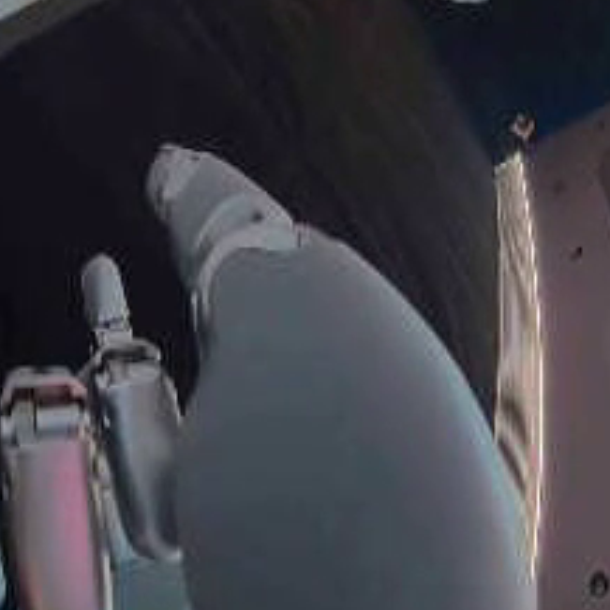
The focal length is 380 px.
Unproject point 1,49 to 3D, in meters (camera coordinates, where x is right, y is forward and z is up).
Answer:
(-0.207, 0.187, 0.156)

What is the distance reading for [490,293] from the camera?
222.0cm

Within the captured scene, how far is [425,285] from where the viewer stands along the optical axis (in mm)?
1501

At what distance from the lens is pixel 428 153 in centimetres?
180.5

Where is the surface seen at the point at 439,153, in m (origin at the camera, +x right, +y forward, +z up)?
(0.738, 1.938, 0.641)

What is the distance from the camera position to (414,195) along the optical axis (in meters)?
1.57

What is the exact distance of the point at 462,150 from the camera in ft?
7.51

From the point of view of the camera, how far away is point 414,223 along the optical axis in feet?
4.95

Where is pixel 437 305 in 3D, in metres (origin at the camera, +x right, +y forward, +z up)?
(0.556, 1.558, 0.004)

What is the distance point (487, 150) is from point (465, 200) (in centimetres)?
113.2

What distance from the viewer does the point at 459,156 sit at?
2.22 m

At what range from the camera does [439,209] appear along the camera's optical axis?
177.0 cm

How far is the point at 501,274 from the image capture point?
8.137 ft
